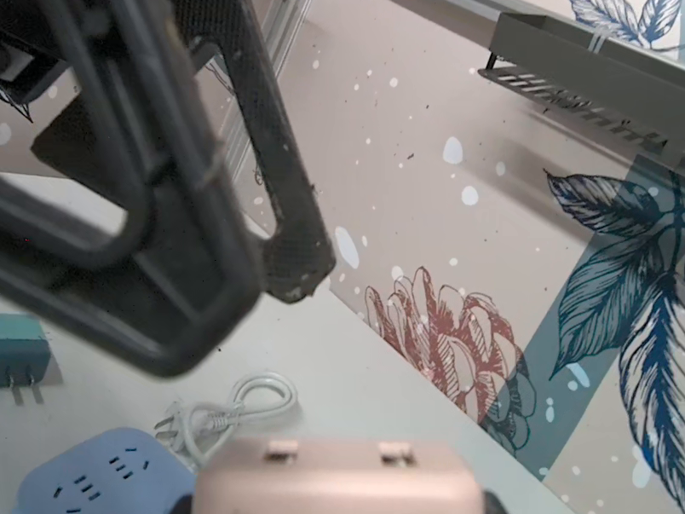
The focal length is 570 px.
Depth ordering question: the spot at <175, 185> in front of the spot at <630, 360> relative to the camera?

yes

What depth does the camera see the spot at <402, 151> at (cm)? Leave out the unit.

80.0

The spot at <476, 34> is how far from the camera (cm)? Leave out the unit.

73.5

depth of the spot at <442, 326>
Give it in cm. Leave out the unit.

76.3

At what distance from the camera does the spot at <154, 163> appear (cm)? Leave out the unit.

6.0

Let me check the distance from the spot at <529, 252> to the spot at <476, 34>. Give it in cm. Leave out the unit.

27.5

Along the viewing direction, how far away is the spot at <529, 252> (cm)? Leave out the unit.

70.3

